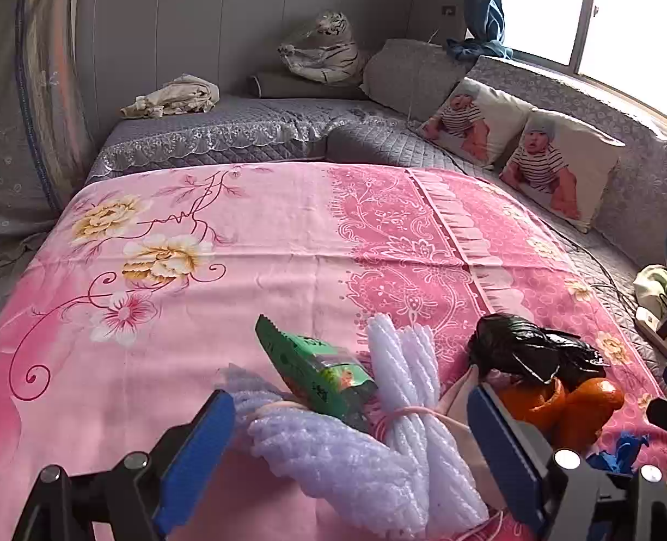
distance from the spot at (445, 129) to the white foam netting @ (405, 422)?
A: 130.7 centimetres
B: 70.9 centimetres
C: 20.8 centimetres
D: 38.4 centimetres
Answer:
A
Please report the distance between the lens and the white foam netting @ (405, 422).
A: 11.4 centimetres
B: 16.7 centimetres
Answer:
B
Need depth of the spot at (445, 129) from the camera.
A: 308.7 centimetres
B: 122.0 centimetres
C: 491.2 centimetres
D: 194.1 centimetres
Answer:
B
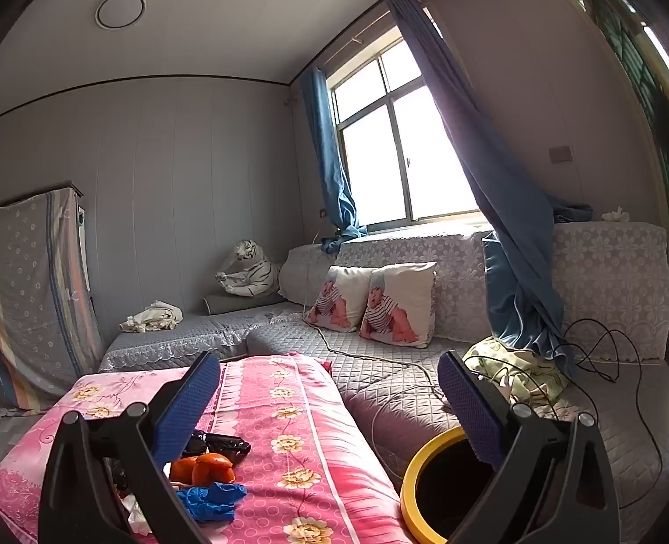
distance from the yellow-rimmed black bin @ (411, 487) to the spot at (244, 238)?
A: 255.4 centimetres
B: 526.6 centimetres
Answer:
A
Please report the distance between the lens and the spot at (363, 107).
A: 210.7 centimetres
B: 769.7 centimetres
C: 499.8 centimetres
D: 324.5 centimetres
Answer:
A
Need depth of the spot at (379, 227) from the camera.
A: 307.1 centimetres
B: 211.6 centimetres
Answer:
B
